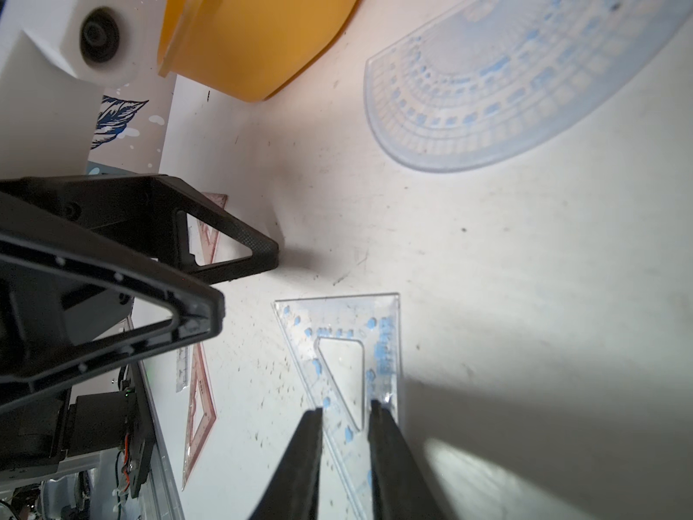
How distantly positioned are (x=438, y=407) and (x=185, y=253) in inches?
5.67

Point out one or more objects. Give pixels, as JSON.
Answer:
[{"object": "clear set square", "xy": [341, 333]}, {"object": "pinkish ruler", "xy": [209, 234]}]

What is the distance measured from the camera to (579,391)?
2.58 inches

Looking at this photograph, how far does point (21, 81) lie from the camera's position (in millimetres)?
99

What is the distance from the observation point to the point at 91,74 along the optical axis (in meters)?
0.107

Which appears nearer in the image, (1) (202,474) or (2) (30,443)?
(1) (202,474)

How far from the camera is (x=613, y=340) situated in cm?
6.3

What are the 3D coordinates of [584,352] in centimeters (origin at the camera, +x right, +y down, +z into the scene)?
(5.3, 1.9, 6.6)

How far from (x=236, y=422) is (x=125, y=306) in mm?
89

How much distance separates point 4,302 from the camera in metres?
0.087

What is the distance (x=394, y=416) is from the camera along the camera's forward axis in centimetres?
9.8

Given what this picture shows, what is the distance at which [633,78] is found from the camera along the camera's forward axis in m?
0.066

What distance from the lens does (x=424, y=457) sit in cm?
8.9

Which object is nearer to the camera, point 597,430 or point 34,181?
point 597,430

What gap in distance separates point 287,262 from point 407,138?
85mm

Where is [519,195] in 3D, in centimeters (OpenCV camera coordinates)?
(4.6, -1.6, 7.9)

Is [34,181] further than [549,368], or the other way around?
[34,181]

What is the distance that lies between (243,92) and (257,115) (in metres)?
0.024
